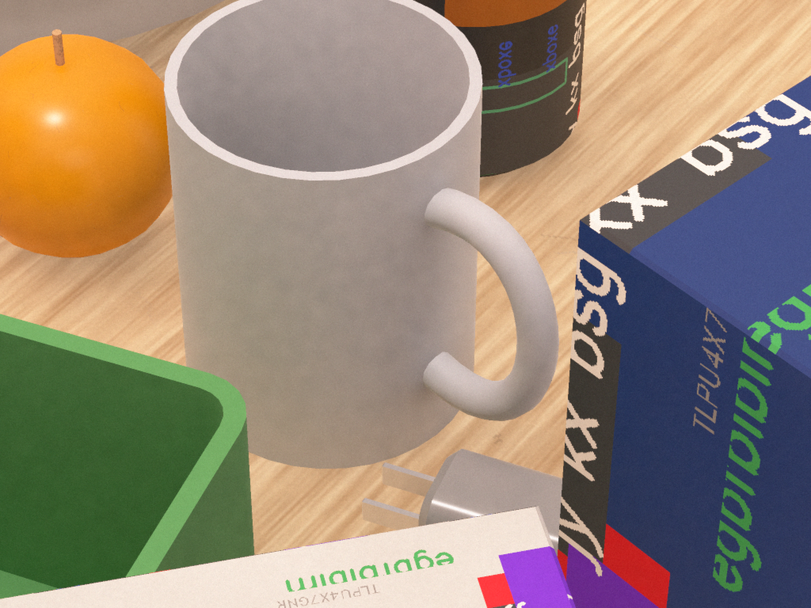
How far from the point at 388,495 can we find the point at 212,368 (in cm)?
5.4

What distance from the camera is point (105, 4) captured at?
29.96 inches

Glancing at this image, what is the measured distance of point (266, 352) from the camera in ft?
2.003

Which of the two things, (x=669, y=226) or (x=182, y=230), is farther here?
(x=182, y=230)

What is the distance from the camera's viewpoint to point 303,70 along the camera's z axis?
639mm

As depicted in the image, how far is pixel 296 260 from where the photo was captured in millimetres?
587

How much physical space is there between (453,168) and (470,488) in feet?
0.249

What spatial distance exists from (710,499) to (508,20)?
270 millimetres

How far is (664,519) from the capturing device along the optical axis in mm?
444

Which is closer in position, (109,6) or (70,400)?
(70,400)

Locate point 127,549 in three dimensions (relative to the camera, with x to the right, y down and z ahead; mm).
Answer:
(-64, 57, 581)

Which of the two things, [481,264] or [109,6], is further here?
[109,6]

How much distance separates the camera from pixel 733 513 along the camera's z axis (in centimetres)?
42.6

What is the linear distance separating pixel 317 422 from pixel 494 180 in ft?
0.407

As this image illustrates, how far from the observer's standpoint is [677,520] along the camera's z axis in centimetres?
44.1

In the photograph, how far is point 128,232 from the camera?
0.674 m

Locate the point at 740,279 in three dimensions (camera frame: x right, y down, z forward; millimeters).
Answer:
(55, -4, 408)
